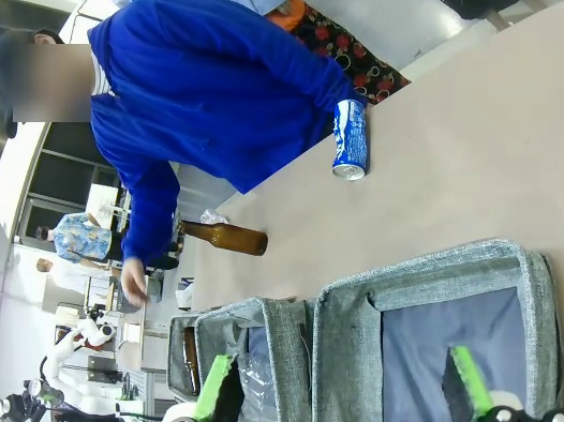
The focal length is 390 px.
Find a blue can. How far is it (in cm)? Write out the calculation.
Location: (352, 138)
Endpoints: (336, 140), (368, 140)
Size in pixels = 368 - 336 = 32 px
Real size: about 5.1 cm
Distance = focal length * real size / size in pixels = 390 * 5.1 / 32 = 62.2 cm
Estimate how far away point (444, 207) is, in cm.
47.0
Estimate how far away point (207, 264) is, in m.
1.104
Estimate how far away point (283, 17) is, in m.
1.041
